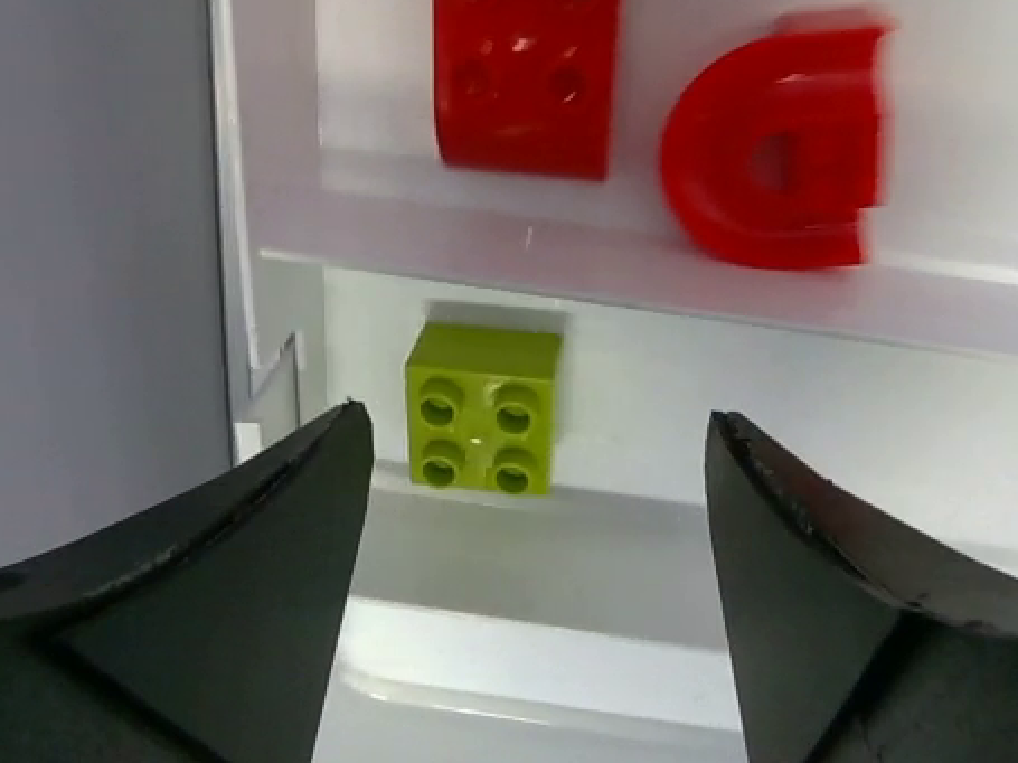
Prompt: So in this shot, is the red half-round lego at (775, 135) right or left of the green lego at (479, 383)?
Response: right

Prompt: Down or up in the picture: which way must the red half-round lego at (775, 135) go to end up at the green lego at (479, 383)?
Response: down

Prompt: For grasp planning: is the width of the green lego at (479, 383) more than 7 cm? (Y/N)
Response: N

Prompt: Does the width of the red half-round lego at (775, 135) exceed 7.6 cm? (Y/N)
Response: N

